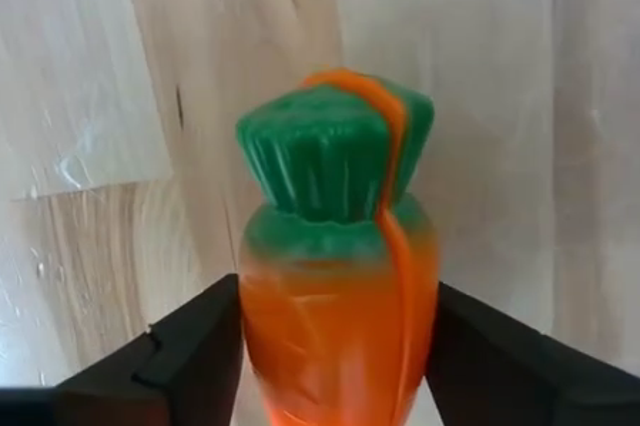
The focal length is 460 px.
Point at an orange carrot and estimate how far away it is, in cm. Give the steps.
Pixel: (335, 308)
Edge pixels: (241, 269), (436, 265)
Apparent size = √((436 − 241)² + (269 − 265)²) = 195 px
Real size ≈ 3.8 cm
Depth = focal length × real size ÷ apparent size = 460 × 3.8 ÷ 195 = 9.0 cm
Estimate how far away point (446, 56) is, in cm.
10.6
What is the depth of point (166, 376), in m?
0.060
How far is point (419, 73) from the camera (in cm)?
10.8
